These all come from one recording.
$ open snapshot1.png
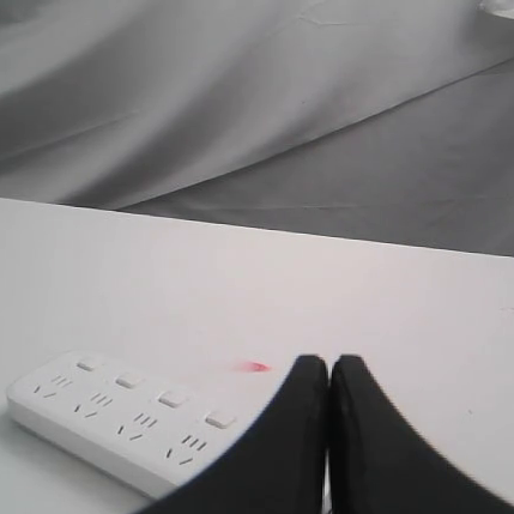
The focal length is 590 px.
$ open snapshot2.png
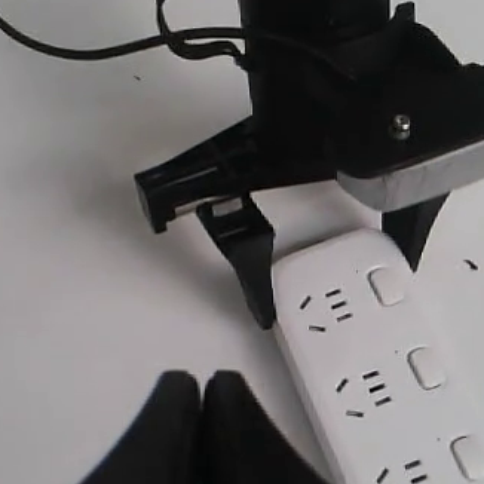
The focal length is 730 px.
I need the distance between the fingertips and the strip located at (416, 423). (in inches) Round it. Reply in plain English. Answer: Something like 9 in.
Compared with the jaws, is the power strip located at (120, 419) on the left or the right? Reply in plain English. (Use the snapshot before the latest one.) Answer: Left!
